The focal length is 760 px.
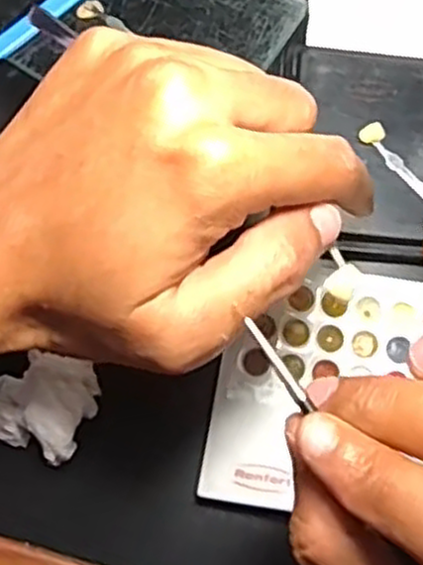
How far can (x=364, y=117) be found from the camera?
1.043ft

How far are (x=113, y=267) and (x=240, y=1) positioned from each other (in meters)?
0.193

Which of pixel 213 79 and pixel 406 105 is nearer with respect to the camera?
pixel 213 79

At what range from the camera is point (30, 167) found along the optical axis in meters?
0.220

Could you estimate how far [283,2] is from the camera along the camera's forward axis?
13.46 inches

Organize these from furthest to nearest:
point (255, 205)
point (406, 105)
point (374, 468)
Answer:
point (406, 105)
point (255, 205)
point (374, 468)

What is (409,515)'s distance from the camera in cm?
16.8

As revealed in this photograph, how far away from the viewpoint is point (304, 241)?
216 millimetres

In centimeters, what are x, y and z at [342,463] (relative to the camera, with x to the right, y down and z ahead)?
(3.1, 4.2, 18.2)

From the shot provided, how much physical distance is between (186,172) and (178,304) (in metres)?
0.036

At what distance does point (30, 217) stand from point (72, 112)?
0.033 metres

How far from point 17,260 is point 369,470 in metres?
0.110

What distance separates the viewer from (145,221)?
0.659ft

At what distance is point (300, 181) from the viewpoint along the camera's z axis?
209 millimetres

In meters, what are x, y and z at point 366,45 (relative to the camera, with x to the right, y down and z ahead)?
(0.072, -0.110, 0.338)

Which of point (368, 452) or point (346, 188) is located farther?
point (346, 188)

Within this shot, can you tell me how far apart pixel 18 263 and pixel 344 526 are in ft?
0.363

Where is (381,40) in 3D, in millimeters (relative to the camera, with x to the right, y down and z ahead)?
(79, -113, 337)

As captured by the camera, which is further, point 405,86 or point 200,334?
point 405,86

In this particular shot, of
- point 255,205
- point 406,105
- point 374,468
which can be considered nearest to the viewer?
point 374,468

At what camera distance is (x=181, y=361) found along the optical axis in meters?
0.211

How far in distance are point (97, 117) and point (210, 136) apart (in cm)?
3.7

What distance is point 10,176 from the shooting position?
0.729 feet
